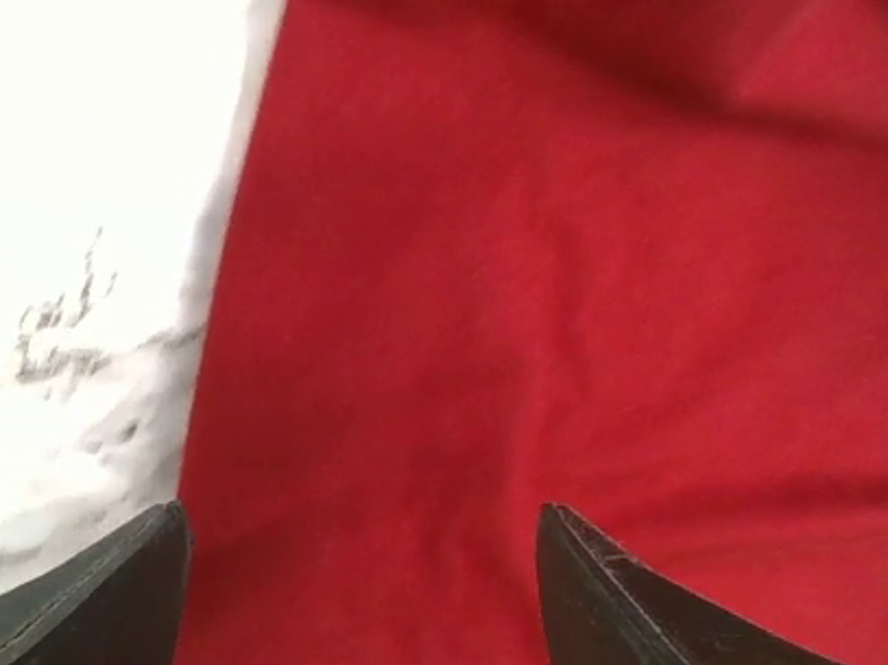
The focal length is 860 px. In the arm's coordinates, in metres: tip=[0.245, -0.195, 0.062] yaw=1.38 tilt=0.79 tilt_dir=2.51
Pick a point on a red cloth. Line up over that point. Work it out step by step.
Red cloth: at (664, 203)
Going straight down, the gripper lands at: (288, 471)
Error right in the image ≈ 0.098 m
Error up in the image ≈ 0.060 m
Image right, in the arm's axes = (cos(yaw), sin(yaw)) = (cos(1.38), sin(1.38)) = (0.190, 0.982)
Image up, in the arm's axes = (-sin(yaw), cos(yaw)) = (-0.982, 0.190)
Move = error right * image right + error up * image up = 0.098 * (0.190, 0.982) + 0.060 * (-0.982, 0.190) = (-0.040, 0.108) m
New position = tip + move = (0.245, -0.195) + (-0.040, 0.108) = (0.205, -0.087) m
Distance to move = sqrt((-0.040)^2 + 0.108^2) = 0.115 m
Lined up before moving (within 0.02 m)? 0.115 >= 0.02, so no
